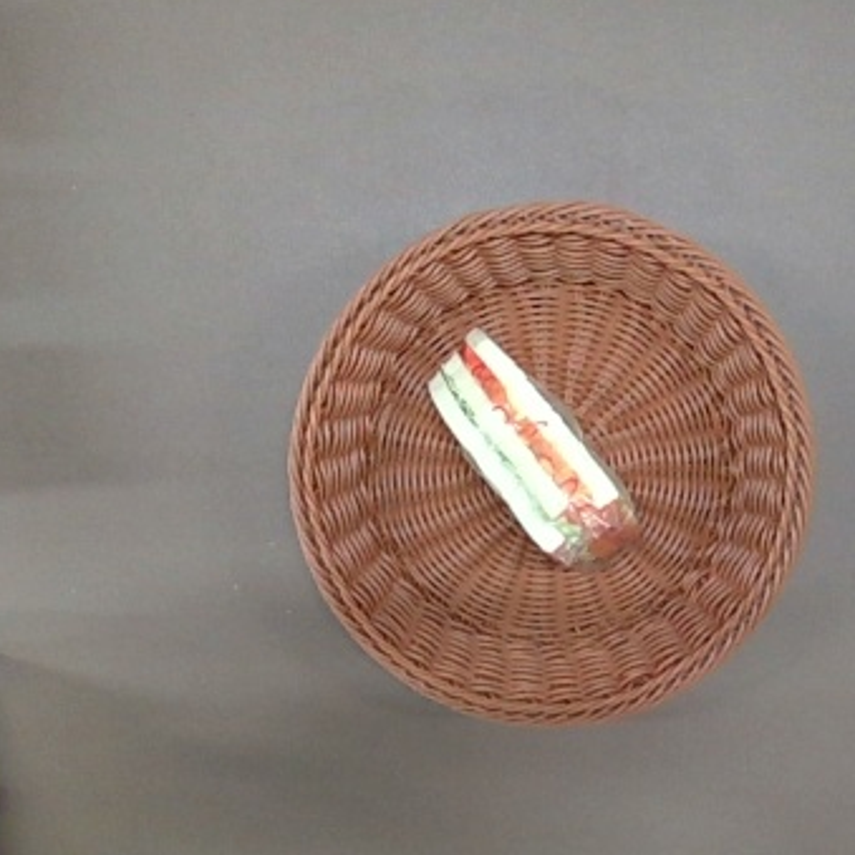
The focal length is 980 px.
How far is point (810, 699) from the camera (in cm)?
62.9
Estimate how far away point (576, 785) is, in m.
0.642
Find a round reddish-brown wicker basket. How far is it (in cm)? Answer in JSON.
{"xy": [377, 578], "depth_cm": 58.6}
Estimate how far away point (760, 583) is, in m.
0.558
